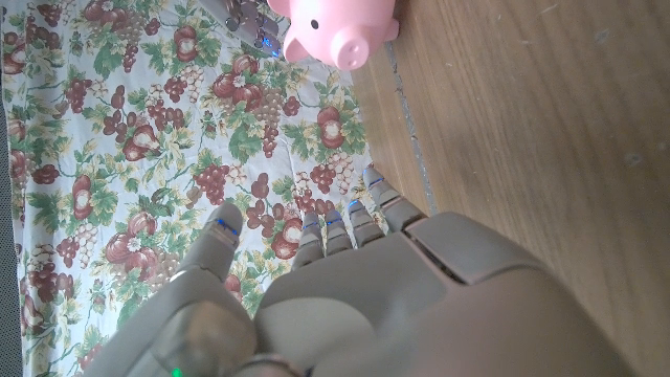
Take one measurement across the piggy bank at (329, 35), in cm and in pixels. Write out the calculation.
Real size ≈ 12.2 cm
Edge pixels: (286, 35), (397, 35)
Size in the image = 397 - 286 = 111 px
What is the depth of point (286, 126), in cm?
56.0
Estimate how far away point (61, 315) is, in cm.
51.2
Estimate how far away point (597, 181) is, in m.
0.104
